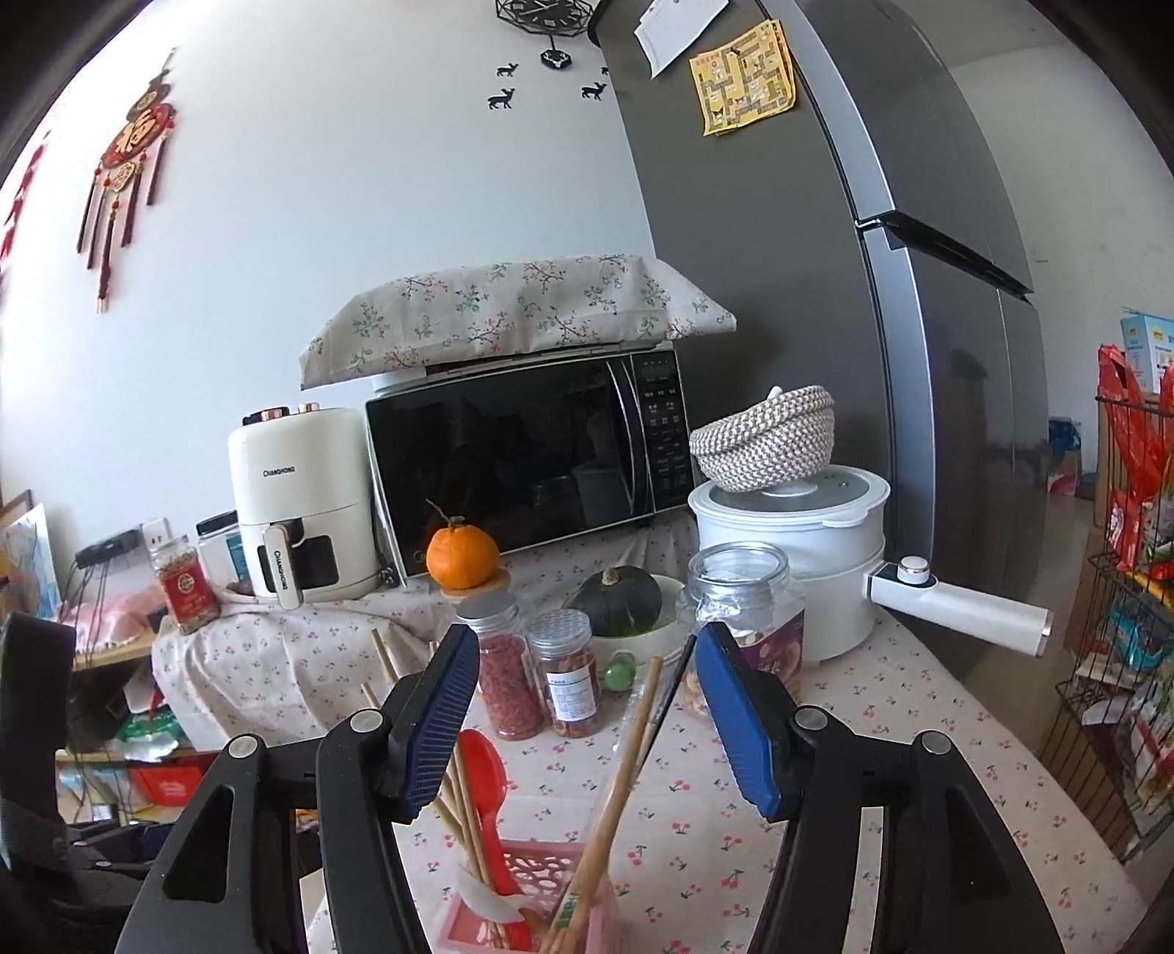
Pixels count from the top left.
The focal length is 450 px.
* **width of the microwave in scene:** 0.253 m.
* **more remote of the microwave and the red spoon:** The microwave.
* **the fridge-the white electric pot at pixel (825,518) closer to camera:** The white electric pot.
